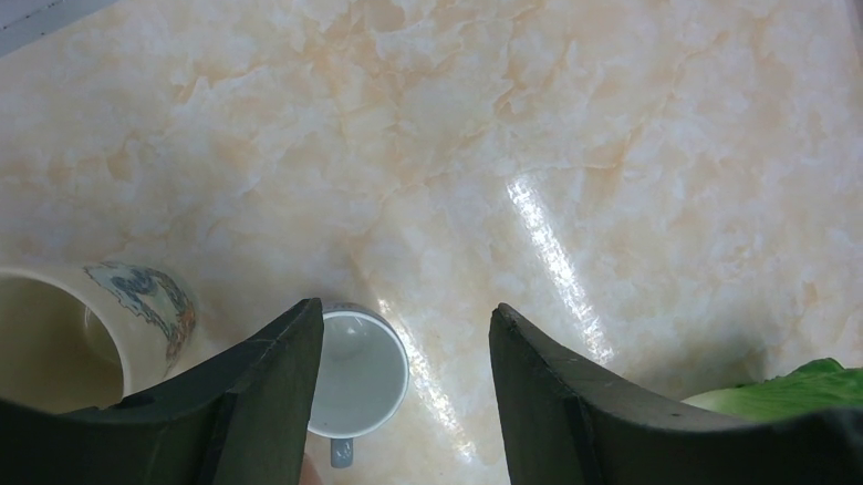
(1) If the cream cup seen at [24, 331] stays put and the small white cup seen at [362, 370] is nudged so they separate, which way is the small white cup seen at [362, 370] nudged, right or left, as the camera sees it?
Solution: right
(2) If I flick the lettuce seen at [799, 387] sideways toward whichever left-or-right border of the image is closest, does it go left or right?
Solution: right
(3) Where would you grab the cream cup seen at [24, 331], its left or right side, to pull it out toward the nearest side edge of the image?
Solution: left
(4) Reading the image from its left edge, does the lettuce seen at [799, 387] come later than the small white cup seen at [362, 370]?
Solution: yes
